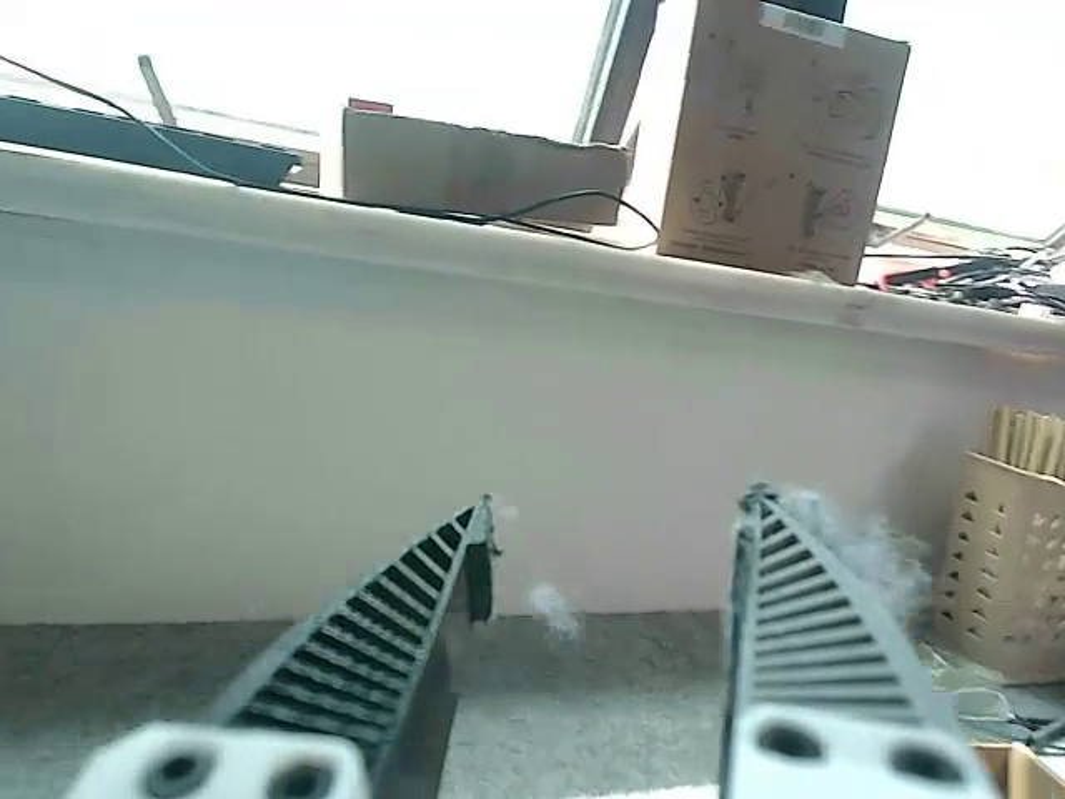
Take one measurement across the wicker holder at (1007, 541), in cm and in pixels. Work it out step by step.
True span ≈ 15.6 cm
Edge pixels: (997, 460), (997, 671)
Span in the image = 671 − 460 = 211 px
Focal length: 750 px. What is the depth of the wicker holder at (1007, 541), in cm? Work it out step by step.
Distance from the camera = focal length × true span ÷ span in the image = 750 × 15.6 ÷ 211 = 55.5 cm
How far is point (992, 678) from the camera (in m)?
0.553
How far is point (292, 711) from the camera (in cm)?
8.4
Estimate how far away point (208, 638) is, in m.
0.463
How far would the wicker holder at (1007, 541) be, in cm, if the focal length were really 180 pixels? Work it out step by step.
Distance from the camera = focal length × true span ÷ span in the image = 180 × 15.6 ÷ 211 = 13.3 cm
